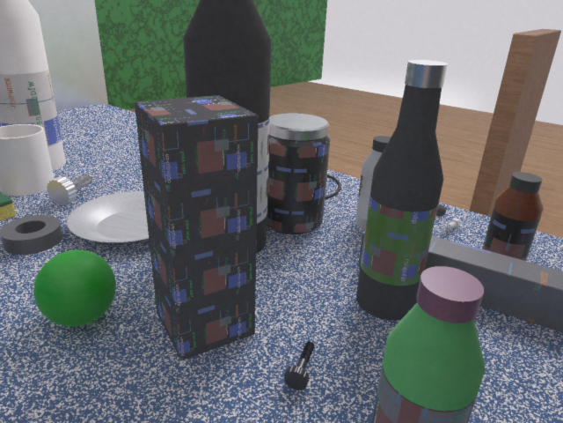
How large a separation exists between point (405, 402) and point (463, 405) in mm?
28

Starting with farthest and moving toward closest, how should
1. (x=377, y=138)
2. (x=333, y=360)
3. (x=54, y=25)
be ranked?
1. (x=54, y=25)
2. (x=377, y=138)
3. (x=333, y=360)

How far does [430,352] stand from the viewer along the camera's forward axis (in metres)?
0.22

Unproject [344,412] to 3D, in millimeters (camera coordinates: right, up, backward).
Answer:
(46, -148, -327)

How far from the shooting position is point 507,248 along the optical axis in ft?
1.65

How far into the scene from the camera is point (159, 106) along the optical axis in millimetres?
322

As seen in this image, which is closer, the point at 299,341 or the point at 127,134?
the point at 299,341

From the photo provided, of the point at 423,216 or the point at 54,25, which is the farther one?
the point at 54,25

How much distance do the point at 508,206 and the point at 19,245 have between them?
1.785ft

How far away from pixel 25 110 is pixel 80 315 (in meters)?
0.44

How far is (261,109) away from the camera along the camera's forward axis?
45.1cm

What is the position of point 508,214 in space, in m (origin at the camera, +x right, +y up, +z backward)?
(0.252, -0.003, -0.491)

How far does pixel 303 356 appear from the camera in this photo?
1.177ft

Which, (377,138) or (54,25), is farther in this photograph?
(54,25)

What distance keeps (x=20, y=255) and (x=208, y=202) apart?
1.009 feet

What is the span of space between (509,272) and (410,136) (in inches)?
6.97

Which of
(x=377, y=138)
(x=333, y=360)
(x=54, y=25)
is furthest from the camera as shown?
(x=54, y=25)

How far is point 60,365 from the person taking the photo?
1.173 ft

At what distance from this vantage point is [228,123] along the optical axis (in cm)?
30.2

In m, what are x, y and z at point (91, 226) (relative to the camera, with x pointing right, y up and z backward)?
(-0.235, -0.019, -0.550)

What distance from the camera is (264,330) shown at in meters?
0.40

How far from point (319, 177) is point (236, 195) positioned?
0.23m

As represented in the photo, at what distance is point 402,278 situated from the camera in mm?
402
